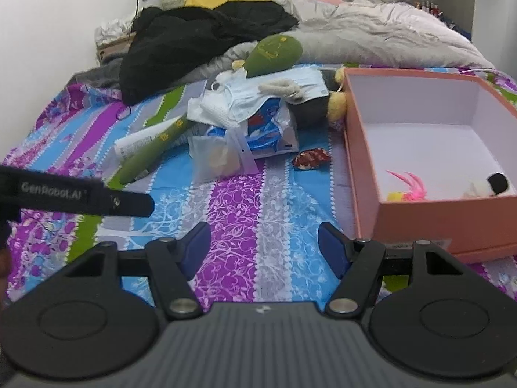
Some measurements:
how far apart the green plush at x=260, y=58 and the small panda toy at x=491, y=184
[1] 4.0 inches [2] 6.6 inches [3] 17.9 inches [4] 10.9 inches
[3] 17.9 inches

What's the distance to the orange box from the camera position?
[1] 17.8 inches [2] 3.8 inches [3] 8.2 inches [4] 1.8 inches
[3] 8.2 inches

What's the green plush's width?
[1] 4.7 inches [2] 45.9 inches [3] 10.0 inches [4] 21.4 inches
[1] 4.7 inches

